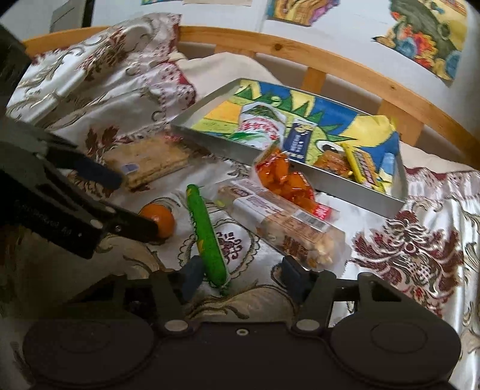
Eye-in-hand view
Can you tell me which is farther away, the green sausage stick at [207, 244] or the wooden bed rail at [410, 111]?
=> The wooden bed rail
Let me check the distance from the green sausage stick at [207, 244] to the wooden bed rail at [410, 111].
=> 0.509 m
To grasp the green sausage stick at [207, 244], what opening width is needed?
=> 0.015 m
